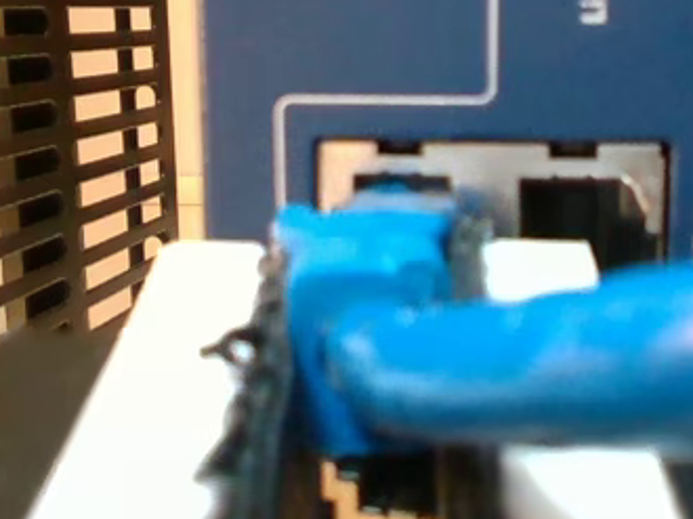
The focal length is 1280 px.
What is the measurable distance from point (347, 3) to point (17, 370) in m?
0.037

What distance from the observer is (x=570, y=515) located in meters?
0.073

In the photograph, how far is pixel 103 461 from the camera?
0.261ft

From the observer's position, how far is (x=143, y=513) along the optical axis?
0.075 meters

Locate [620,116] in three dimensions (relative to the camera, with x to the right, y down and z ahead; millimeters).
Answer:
(21, -11, 97)

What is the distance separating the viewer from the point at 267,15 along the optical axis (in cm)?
10.1

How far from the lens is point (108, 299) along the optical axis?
494 millimetres

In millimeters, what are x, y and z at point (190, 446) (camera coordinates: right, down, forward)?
(-10, 12, 81)

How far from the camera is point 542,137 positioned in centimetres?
9.9

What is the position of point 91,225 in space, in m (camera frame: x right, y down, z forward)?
(-0.094, -0.012, 0.480)

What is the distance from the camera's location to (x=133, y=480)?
3.06 inches

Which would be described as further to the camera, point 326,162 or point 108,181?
point 108,181

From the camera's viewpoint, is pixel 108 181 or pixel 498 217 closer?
pixel 498 217

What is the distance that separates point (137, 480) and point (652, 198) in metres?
0.045

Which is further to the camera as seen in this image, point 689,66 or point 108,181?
point 108,181

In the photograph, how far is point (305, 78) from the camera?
10.2cm

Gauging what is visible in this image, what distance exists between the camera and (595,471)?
0.253 ft

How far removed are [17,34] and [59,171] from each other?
5.0 centimetres

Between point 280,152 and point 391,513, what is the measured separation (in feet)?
0.102

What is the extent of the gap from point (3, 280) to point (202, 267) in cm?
32.8

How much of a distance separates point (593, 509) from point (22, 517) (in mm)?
33
